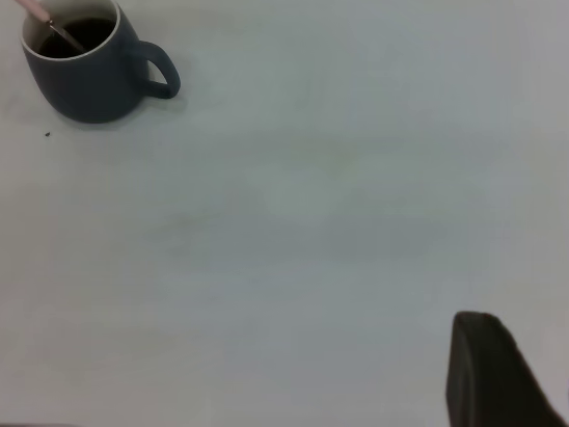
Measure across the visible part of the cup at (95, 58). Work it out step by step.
Physical span ≈ 9.5 cm
Endpoints: (50, 103), (130, 25)
Apparent span = √((130 − 50)² + (103 − 25)²) = 112 px
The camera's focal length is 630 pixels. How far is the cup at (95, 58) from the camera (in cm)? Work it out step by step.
Depth = focal length × physical span / apparent span = 630 × 9.5 / 112 = 53.4 cm
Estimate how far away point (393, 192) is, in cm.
53.0
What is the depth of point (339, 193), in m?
0.529
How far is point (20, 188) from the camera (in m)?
0.534
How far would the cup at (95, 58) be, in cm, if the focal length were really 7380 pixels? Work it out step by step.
Depth = focal length × physical span / apparent span = 7380 × 9.5 / 112 = 626.0 cm
